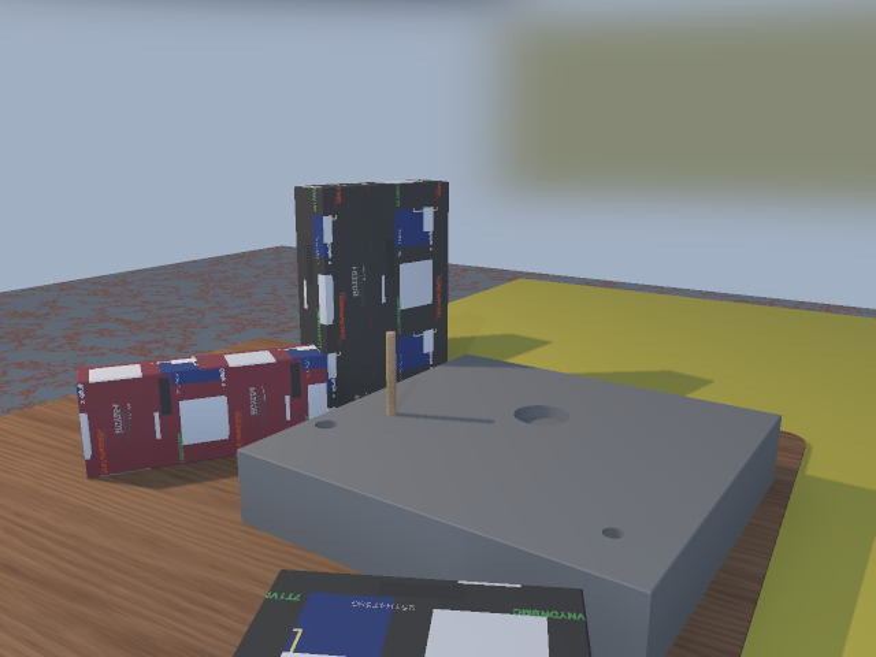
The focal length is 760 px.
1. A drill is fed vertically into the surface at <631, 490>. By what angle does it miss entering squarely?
0 degrees
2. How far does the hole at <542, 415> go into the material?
0.006 meters
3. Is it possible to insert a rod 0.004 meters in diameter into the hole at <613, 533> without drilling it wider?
yes
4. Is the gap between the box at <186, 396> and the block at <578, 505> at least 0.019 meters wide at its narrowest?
yes
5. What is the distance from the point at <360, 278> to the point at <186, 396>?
0.129 meters
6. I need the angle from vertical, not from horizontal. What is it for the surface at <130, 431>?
0 degrees
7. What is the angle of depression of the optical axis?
14 degrees
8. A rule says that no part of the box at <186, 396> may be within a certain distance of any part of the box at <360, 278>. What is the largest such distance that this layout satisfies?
0.014 meters
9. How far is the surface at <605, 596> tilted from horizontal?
90 degrees
